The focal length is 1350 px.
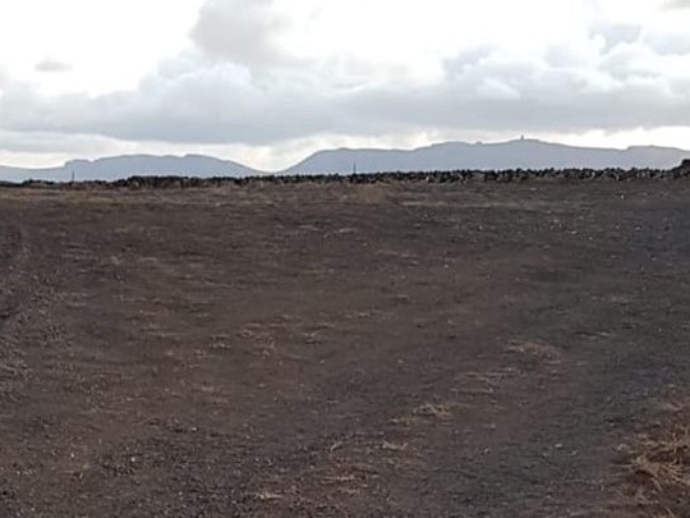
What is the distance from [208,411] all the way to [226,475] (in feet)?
3.81

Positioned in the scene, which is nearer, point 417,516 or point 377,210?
point 417,516

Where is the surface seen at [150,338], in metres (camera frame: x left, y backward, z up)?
(1.45, -9.97, -0.59)

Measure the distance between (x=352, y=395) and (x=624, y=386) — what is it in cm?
179

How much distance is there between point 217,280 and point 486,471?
5379mm

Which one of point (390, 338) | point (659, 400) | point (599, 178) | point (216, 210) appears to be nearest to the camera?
point (659, 400)

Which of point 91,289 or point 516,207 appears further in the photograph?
point 516,207

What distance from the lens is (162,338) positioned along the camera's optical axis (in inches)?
393

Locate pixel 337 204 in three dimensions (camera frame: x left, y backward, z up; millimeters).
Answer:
(92, -17253, 699)

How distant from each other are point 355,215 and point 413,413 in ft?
26.6

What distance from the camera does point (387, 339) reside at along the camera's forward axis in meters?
10.2

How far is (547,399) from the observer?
8.60 m

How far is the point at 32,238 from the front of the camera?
45.1ft

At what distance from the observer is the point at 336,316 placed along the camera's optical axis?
431 inches

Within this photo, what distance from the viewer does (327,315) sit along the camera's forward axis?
11.0 metres

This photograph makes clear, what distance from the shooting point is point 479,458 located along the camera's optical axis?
7.46m

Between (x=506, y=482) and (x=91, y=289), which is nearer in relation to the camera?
(x=506, y=482)

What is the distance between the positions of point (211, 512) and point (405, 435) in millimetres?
1637

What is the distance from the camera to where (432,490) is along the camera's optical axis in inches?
274

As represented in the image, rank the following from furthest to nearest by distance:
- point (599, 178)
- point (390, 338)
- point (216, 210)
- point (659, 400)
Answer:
point (599, 178)
point (216, 210)
point (390, 338)
point (659, 400)

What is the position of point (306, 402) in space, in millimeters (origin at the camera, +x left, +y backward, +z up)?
(247, -8512, -907)

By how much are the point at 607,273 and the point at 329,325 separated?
11.9 ft

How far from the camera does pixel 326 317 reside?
10.9 metres
